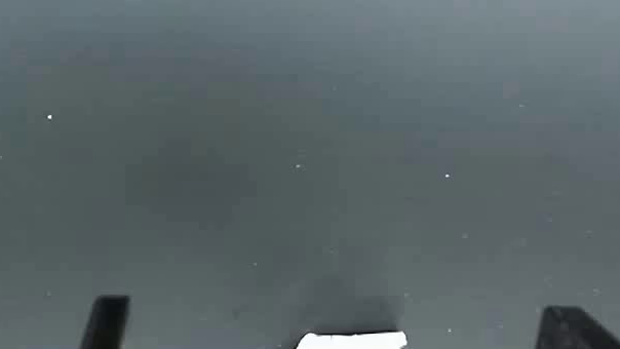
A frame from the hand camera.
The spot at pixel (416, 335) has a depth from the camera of 70.1 cm.
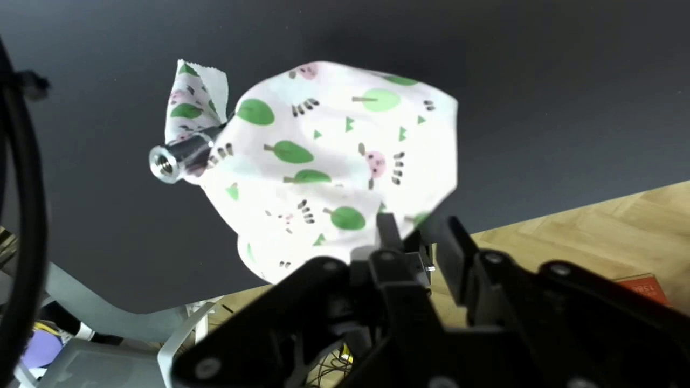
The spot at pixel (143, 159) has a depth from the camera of 47.5 cm.
